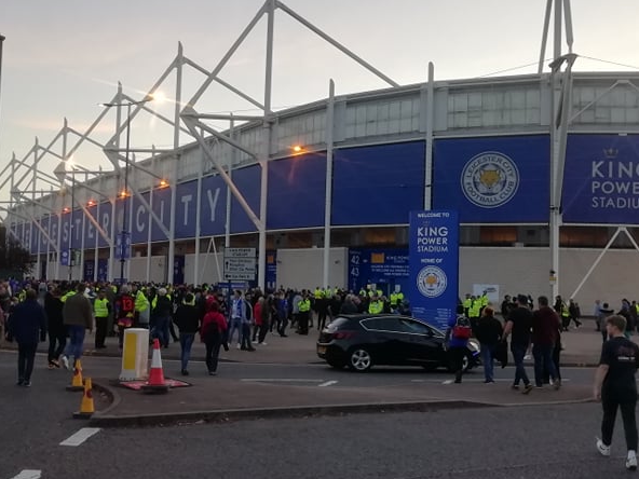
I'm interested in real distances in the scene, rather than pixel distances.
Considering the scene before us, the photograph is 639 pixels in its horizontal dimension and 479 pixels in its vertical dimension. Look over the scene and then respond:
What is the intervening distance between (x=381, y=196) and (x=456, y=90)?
729 cm

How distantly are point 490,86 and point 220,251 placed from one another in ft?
76.0

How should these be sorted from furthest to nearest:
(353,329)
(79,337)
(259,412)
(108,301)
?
(108,301) → (353,329) → (79,337) → (259,412)

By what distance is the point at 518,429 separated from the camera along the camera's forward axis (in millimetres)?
11046

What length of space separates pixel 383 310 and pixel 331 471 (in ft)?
80.9

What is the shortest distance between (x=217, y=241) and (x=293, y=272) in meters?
9.96

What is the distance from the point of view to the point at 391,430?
10.7m

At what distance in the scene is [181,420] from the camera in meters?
10.9

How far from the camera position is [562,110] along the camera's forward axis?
34468mm

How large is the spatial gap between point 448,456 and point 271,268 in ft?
146

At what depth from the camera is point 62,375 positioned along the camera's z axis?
15580 mm

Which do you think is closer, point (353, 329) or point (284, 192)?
point (353, 329)

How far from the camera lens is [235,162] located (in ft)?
190

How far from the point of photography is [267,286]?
47.6 m

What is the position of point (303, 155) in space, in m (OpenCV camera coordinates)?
(-1.01, -5.29, 50.62)

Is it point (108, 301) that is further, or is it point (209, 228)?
point (209, 228)

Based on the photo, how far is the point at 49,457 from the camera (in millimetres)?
8267

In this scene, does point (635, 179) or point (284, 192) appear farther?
point (284, 192)

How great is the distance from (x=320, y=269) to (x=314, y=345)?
21939mm

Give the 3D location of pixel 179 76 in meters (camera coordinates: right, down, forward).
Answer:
(-9.72, -11.35, 55.35)

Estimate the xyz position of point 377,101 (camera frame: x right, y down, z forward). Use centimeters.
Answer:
(346, -829, 4848)

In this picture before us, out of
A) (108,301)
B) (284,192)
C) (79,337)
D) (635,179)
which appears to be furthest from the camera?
(284,192)

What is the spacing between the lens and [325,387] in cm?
1495
